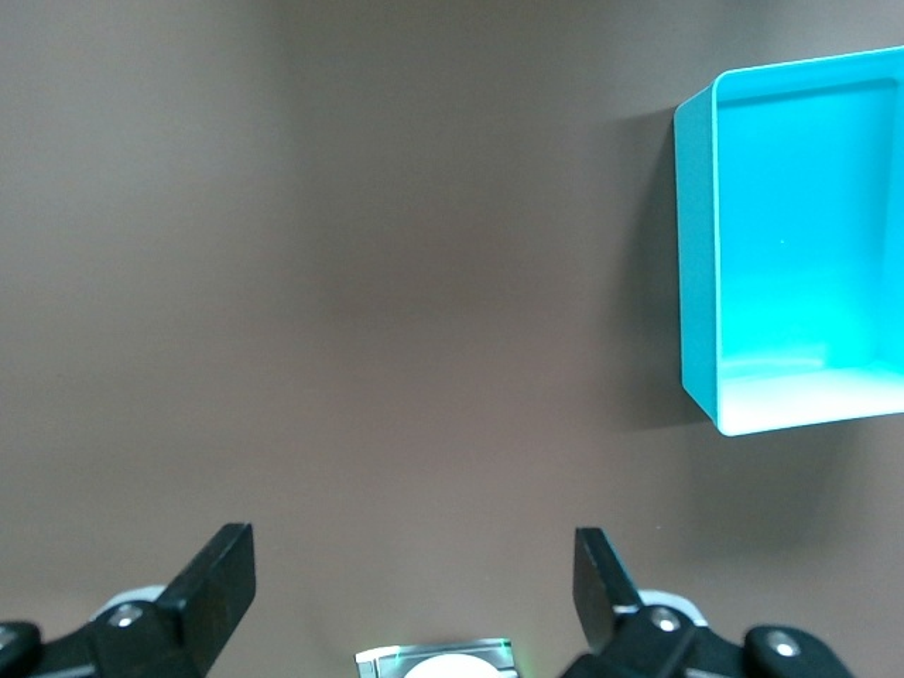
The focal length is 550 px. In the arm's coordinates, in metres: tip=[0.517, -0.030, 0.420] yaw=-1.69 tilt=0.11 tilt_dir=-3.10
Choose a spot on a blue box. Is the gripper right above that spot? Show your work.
Blue box: pixel (699, 256)
Going straight down, the gripper lands at: (433, 309)
Offset right in the picture ≈ 0.252 m
Offset up in the picture ≈ 0.057 m
Picture right, in the arm's axes = (cos(yaw), sin(yaw)) = (cos(-1.69), sin(-1.69)) = (-0.119, -0.993)
Picture up, in the arm's axes = (-sin(yaw), cos(yaw)) = (0.993, -0.119)
Move = offset right · picture right + offset up · picture up = 0.252 · (-0.119, -0.993) + 0.057 · (0.993, -0.119) = (0.027, -0.257) m
Target = tip + move = (0.517, -0.030) + (0.027, -0.257) = (0.544, -0.287) m
Length of the move = √(0.027² + (-0.257)²) = 0.258 m
Lined up (within 0.02 m)? 0.258 ≥ 0.02, so no
